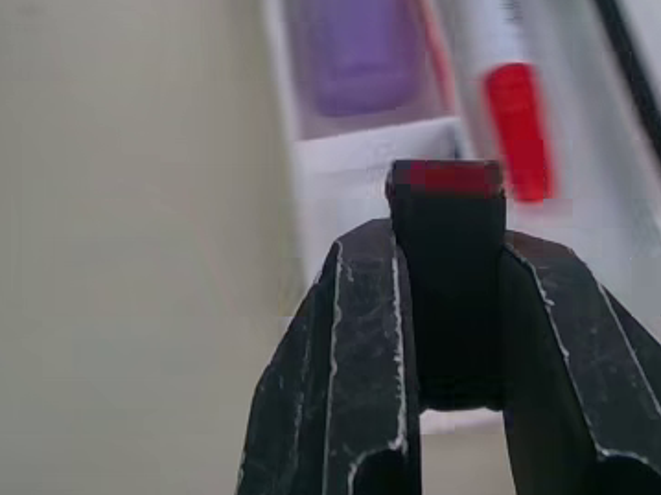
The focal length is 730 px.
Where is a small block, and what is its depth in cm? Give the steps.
Pixel: (450, 262)
Edge pixels: (446, 162), (446, 411)
Size in the image = 411 − 162 = 249 px
Actual size ≈ 3.0 cm
Distance = focal length × actual size / size in the image = 730 × 3.0 / 249 = 8.8 cm
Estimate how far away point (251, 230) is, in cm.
16.8
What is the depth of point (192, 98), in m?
0.183
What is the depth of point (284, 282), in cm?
16.3
